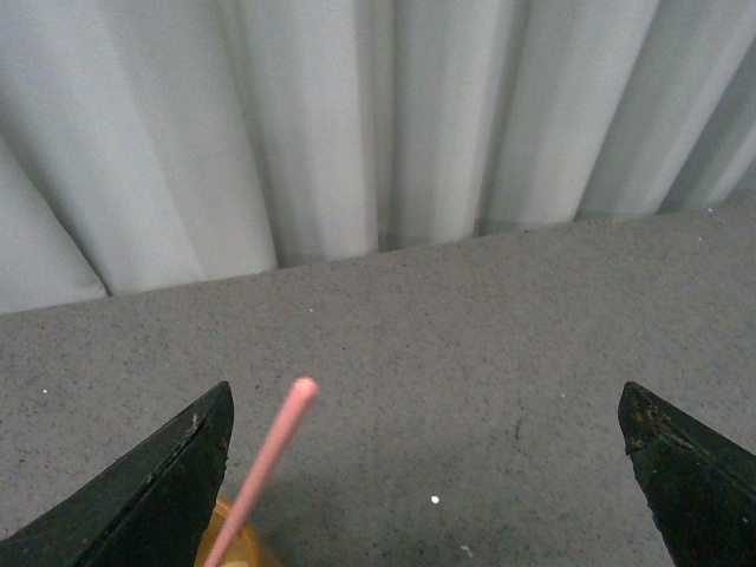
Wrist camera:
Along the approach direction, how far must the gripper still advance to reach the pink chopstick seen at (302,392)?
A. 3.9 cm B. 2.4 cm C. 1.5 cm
A. 3.9 cm
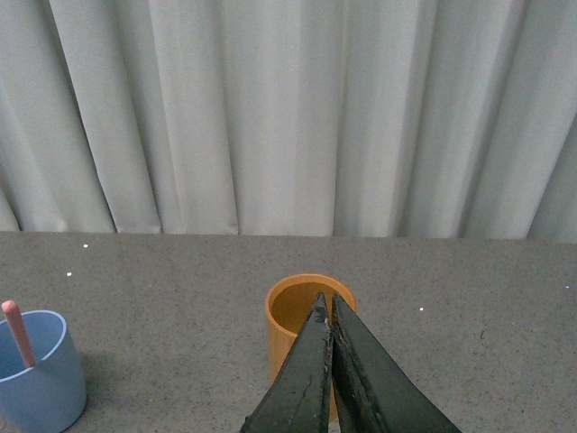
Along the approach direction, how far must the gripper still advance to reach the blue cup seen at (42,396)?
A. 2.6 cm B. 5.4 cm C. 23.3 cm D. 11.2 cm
D. 11.2 cm
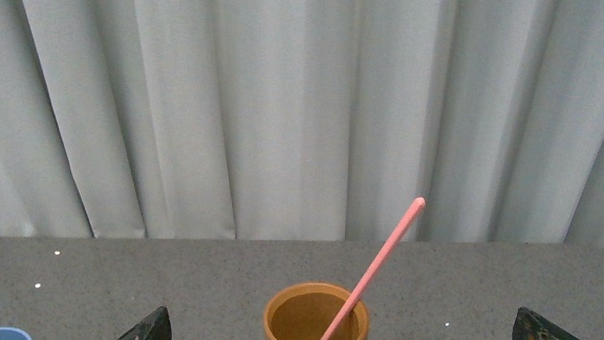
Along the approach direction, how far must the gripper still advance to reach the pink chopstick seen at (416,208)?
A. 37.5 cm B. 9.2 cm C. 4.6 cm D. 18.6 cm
D. 18.6 cm
